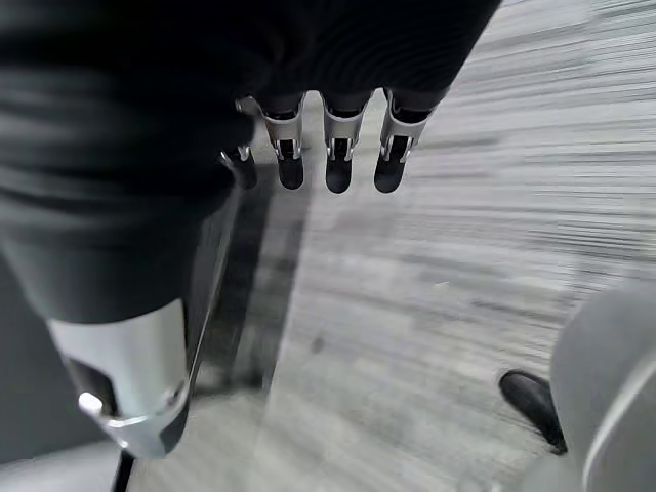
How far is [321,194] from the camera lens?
819mm

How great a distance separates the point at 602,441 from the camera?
0.654 feet

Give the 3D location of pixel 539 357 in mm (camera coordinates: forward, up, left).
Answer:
(525, -154, -366)

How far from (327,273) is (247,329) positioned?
251 millimetres

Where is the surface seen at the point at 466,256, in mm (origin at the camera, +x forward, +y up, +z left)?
(612, 9, -290)

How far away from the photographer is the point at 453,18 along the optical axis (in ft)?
0.209

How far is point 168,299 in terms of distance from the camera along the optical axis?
73 millimetres

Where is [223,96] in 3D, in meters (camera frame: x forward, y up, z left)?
(0.063, 0.032, 0.017)

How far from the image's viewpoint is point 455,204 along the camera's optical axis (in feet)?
2.077

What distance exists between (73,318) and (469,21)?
0.323 feet

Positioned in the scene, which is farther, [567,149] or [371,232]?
[371,232]

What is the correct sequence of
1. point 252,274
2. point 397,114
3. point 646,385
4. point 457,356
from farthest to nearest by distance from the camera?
point 252,274 > point 457,356 > point 646,385 > point 397,114

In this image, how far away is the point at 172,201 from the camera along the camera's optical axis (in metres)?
0.064

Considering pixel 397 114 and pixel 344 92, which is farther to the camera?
pixel 397 114

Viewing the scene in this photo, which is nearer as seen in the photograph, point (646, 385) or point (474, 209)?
point (646, 385)

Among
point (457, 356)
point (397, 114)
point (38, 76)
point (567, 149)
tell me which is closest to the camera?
point (38, 76)

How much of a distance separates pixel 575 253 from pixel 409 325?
29.8cm

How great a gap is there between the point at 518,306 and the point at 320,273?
0.415 m

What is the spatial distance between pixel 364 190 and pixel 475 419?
0.507 metres

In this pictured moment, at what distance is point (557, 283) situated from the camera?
0.523 metres

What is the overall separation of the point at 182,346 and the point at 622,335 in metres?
0.286

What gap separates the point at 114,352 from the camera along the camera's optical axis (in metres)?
0.071

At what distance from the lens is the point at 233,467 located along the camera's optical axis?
944 millimetres
